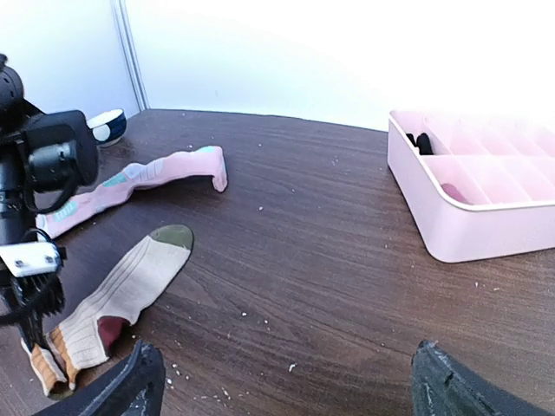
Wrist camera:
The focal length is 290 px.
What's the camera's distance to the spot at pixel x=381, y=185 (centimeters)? 39 cm.
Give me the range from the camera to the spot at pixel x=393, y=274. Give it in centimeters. 27 cm.
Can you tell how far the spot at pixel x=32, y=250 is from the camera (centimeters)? 17 cm.
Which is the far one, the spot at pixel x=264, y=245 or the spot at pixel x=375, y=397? The spot at pixel x=264, y=245.
